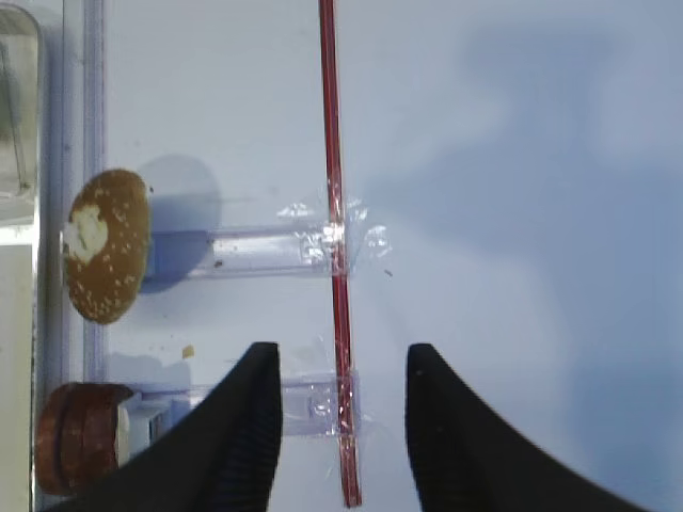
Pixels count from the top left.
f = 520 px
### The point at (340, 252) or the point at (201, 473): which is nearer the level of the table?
The point at (340, 252).

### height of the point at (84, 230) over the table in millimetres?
75 millimeters.

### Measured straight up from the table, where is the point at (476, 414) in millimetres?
271 millimeters.

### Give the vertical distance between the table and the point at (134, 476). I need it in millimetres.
286 millimeters.

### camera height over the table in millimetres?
358 millimeters.

